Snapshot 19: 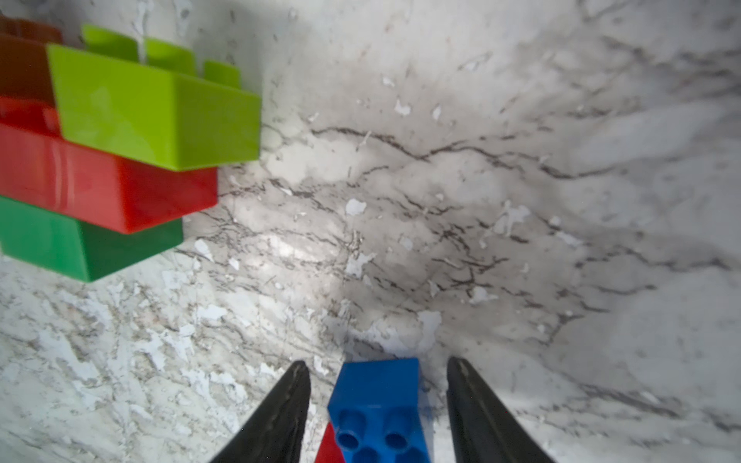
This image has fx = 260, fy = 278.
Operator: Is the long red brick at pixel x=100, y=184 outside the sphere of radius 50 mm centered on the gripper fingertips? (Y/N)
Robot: Y
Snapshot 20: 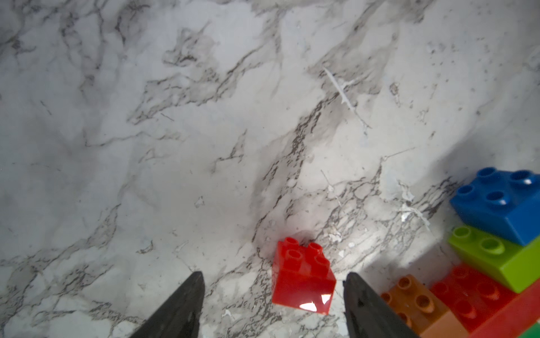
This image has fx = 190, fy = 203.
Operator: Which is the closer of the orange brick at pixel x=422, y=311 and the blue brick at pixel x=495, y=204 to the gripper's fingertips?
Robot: orange brick
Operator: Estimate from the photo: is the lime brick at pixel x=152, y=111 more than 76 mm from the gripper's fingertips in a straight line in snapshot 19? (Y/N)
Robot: Y
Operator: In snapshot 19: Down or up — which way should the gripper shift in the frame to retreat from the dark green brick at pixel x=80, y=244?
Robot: down
